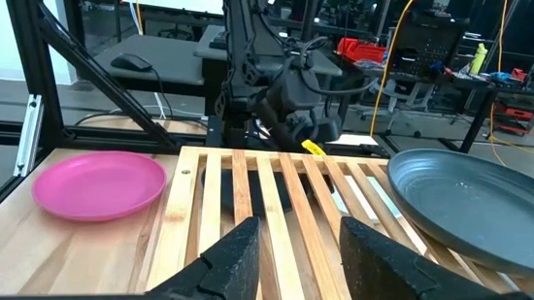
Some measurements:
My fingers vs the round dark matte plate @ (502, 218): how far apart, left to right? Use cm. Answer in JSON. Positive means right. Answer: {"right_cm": 20.6}
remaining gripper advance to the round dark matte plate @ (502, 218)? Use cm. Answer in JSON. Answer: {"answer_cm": 16.8}
